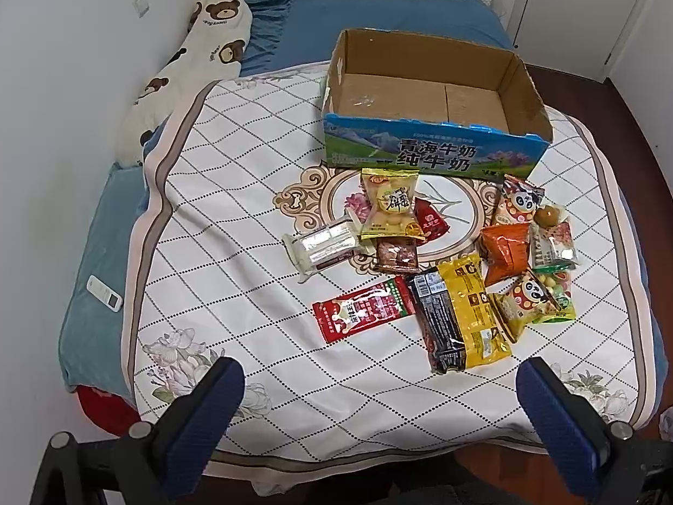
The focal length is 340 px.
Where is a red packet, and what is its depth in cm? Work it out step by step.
Pixel: (344, 315)
Opposite edges: (319, 324), (408, 292)
Size in pixels = √((408 - 319)² + (324 - 292)²) = 95 px
Real size ≈ 12.0 cm
Distance = focal length × real size / size in pixels = 340 × 12.0 / 95 = 42.9 cm
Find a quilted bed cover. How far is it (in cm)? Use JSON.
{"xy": [235, 173], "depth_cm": 44.1}
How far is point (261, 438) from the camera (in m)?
0.35
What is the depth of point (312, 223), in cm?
44.3
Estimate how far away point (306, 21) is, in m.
1.18
